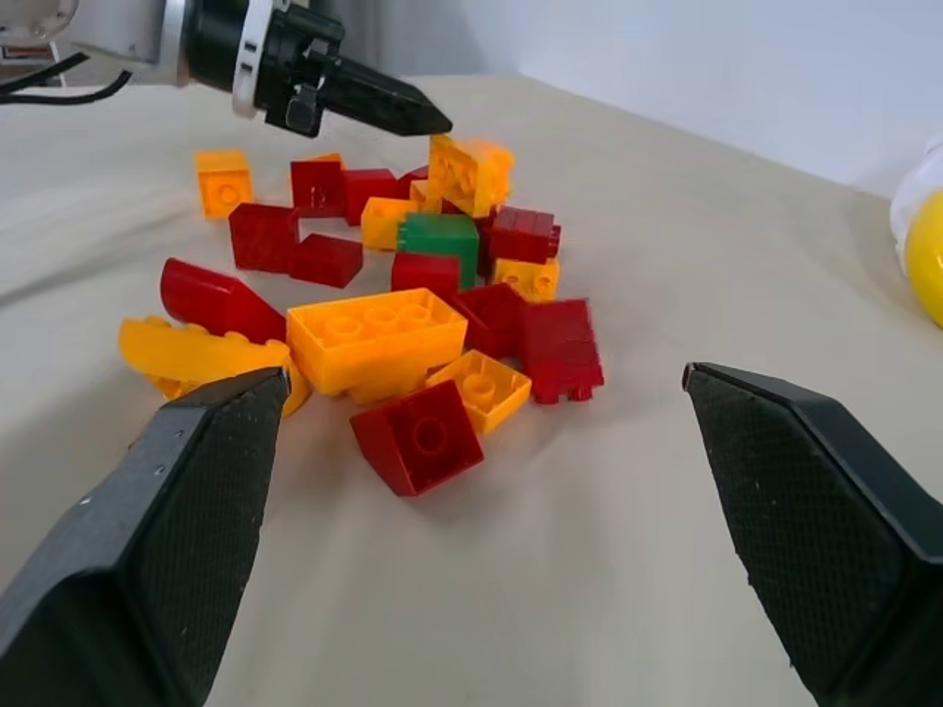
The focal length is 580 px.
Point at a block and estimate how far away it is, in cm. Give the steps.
Location: (417, 441)
Edges: (401, 399), (435, 485)
Size in pixels = sqrt((435 - 401)^2 + (485 - 399)^2) = 92 px
True size ≈ 2.8 cm
Depth = focal length * true size / size in pixels = 580 * 2.8 / 92 = 17.7 cm
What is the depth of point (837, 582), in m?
0.065
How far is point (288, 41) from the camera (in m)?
0.264
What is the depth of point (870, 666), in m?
0.062
